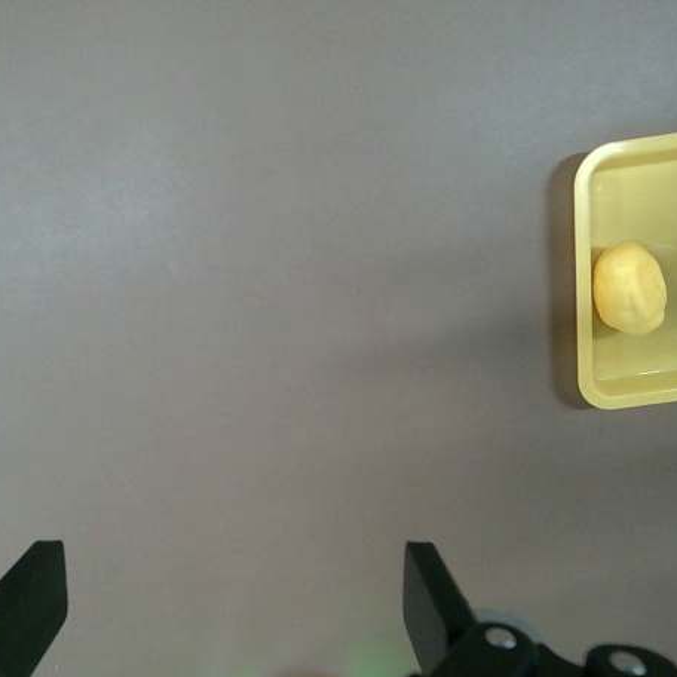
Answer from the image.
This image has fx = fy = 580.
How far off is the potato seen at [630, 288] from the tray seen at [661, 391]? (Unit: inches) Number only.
5.2
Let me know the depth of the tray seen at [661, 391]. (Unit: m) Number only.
0.586
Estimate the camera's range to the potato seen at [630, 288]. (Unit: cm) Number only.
53.1
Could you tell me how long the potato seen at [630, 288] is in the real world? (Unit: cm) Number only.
8.7
